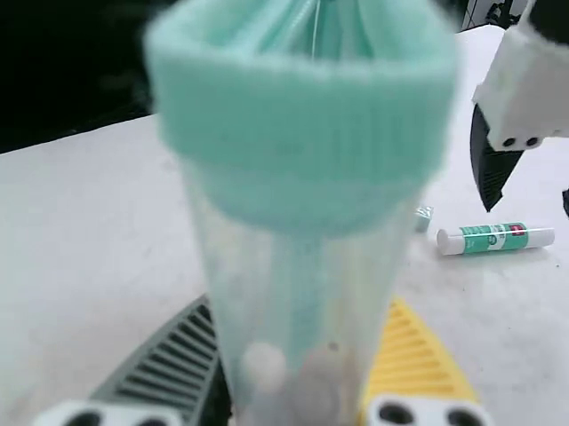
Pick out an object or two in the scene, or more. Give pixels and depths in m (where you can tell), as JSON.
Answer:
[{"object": "teal band", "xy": [302, 133]}, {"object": "glue stick", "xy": [493, 238], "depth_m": 0.282}]

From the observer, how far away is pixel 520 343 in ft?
0.770

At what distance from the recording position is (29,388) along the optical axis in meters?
0.240

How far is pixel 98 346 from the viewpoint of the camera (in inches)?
10.16

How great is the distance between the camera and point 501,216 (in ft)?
1.035

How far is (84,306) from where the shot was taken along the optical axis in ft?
0.932

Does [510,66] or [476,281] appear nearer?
[510,66]

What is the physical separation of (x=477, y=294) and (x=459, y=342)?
0.134 feet

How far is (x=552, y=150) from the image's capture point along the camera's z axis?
1.228 feet

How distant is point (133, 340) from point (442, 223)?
239mm

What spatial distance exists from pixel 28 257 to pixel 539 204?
16.23 inches

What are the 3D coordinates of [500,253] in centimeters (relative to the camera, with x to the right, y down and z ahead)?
(15.5, 3.0, 28.7)

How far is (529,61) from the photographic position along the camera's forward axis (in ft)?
0.497

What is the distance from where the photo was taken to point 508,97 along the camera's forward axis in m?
0.163

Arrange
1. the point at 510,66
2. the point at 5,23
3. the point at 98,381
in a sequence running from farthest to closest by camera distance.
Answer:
the point at 5,23 → the point at 98,381 → the point at 510,66

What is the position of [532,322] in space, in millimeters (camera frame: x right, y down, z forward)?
(151, 68, 244)

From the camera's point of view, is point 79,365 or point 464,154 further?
point 464,154

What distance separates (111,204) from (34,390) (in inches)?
6.83
